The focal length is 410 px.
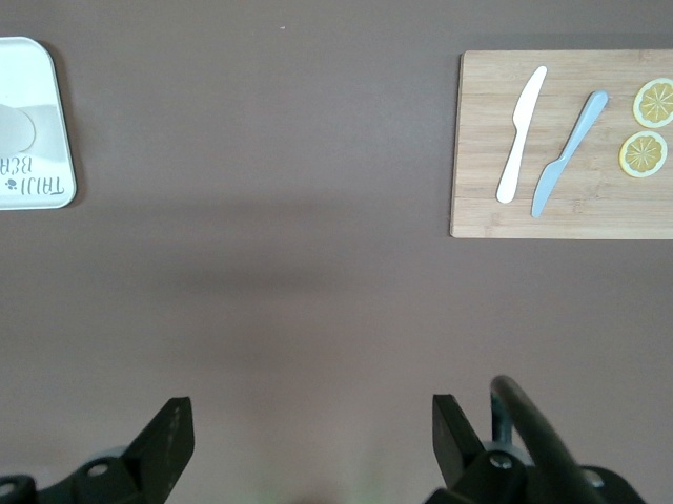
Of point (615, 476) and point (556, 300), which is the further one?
point (556, 300)

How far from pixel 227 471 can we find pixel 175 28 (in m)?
0.67

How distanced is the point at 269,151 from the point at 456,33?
0.930 feet

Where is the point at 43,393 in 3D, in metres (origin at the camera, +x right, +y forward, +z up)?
(-0.473, 0.646, -0.224)

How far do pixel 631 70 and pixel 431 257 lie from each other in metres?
0.34

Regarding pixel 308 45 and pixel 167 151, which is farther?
pixel 167 151

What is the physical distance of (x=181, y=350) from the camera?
621mm

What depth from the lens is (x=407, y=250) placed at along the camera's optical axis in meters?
0.57

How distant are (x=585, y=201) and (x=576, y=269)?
0.10 meters

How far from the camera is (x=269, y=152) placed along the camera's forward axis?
550mm

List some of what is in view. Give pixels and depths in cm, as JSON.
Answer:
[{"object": "wooden cutting board", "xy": [563, 216], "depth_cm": 54.7}]

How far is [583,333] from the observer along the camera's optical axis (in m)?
0.59

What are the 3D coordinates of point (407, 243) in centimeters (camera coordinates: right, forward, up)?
(9.6, 57.3, 1.5)

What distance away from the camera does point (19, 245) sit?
0.59 metres

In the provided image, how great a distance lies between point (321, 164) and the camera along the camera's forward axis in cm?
55.2

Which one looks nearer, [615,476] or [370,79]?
[615,476]

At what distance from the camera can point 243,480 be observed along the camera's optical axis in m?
0.67

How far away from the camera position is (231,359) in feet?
2.04
